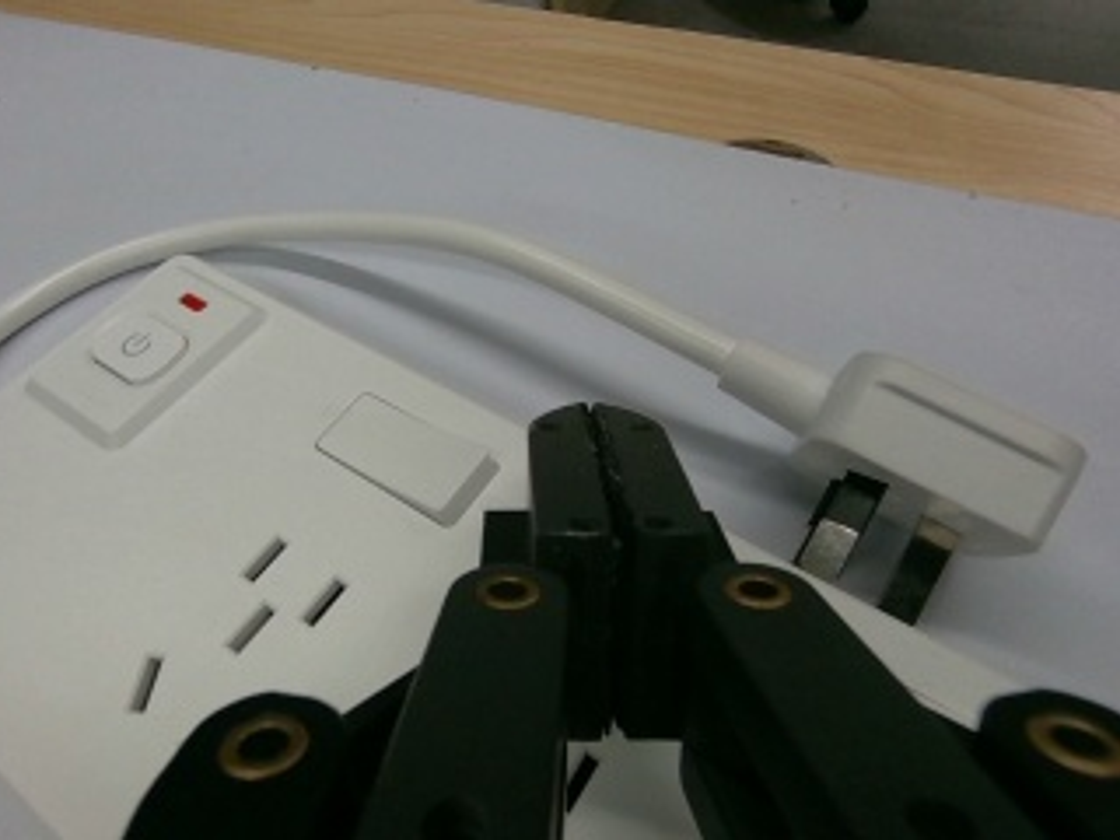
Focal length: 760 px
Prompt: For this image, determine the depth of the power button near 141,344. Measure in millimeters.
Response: 143 mm

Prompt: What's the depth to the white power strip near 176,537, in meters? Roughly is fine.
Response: 0.12 m

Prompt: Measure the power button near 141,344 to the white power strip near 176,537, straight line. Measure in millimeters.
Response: 43 mm

